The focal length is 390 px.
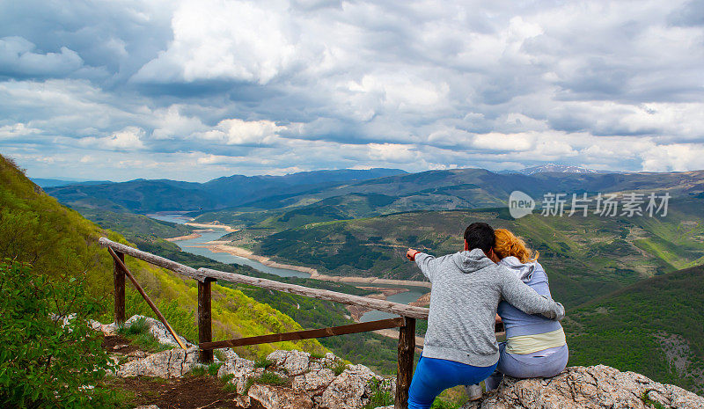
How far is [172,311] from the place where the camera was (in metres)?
10.2

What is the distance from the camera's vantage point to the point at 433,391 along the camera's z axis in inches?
154

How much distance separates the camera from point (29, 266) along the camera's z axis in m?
3.51

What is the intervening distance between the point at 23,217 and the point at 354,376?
1161 cm

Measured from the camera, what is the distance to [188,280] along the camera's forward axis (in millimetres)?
34000

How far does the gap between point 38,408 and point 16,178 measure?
65.1ft

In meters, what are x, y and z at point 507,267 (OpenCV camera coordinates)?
(1.53, 0.62, 3.79)

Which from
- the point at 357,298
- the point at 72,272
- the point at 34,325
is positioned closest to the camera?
the point at 34,325

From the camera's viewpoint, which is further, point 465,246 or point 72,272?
point 72,272

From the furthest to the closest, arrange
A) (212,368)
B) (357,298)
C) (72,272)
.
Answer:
1. (72,272)
2. (212,368)
3. (357,298)

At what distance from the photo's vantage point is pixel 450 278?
12.5 ft

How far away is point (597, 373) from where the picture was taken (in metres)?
4.18

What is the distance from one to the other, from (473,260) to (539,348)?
1183 mm

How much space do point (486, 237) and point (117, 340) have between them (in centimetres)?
730

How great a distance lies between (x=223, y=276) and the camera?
603cm

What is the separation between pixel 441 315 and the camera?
3744 millimetres

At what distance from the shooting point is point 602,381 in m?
4.07

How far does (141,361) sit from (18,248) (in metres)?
7.67

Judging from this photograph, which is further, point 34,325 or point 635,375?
point 635,375

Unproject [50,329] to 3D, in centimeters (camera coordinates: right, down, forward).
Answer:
(-258, 107, 330)

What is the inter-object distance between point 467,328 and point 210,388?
14.4 ft

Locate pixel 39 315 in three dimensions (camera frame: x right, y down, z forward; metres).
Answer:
(-2.75, 0.97, 3.39)

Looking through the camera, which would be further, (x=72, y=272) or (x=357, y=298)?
(x=72, y=272)
